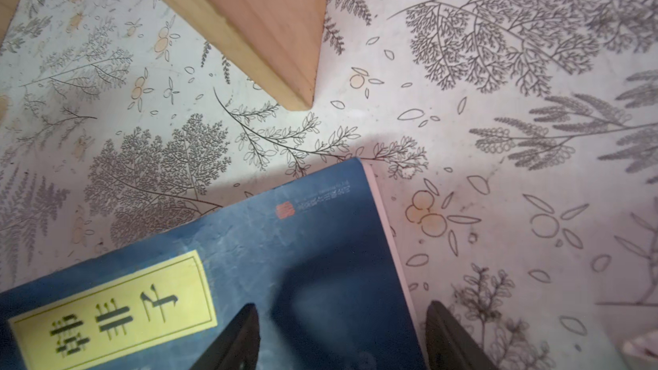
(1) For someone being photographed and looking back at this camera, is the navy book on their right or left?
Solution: Right
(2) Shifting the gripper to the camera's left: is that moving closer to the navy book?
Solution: Yes
